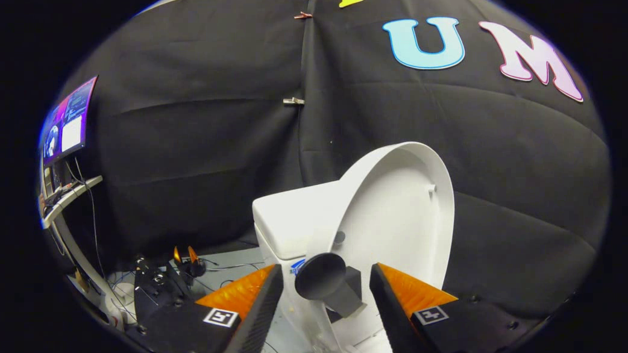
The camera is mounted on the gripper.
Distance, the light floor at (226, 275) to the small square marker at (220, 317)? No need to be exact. About 42 inches.
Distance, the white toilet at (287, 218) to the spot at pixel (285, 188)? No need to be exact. About 34 inches.
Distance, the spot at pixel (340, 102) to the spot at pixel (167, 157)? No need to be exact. About 34 inches.
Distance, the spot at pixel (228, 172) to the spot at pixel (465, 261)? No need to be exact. About 42 inches.
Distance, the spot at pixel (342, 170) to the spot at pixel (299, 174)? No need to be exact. About 10 inches.
